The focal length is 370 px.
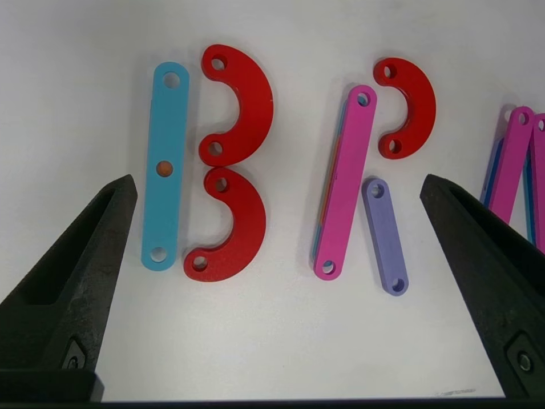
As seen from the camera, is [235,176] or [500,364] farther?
[235,176]

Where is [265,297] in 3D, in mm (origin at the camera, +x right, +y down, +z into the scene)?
(-5, 63, 248)

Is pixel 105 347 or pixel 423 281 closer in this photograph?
pixel 105 347

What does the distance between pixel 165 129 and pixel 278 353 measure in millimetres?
166

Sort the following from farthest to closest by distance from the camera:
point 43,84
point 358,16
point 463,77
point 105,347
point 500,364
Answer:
point 463,77
point 358,16
point 105,347
point 43,84
point 500,364

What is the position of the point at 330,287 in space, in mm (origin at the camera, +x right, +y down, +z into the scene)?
(41, 58, 262)

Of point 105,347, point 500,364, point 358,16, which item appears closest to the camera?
point 500,364

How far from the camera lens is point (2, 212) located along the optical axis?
7.73 inches

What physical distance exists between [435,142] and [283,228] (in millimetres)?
132

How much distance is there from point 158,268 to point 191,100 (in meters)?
0.102

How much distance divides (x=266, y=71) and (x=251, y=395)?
0.216 metres

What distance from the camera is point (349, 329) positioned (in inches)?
10.61

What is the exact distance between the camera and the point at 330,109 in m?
0.249

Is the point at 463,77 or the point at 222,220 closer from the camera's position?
the point at 222,220

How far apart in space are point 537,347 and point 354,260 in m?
0.187

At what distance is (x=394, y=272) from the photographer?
0.880 ft

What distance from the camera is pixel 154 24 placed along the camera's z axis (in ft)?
0.693

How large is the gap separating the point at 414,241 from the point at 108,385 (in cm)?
23.1

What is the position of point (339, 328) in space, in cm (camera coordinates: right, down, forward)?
(4.8, 8.9, 26.7)

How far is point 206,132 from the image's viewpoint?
22.6 centimetres

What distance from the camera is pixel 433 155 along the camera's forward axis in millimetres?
277

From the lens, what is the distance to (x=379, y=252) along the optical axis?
26.3cm

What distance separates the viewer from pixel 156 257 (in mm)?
217
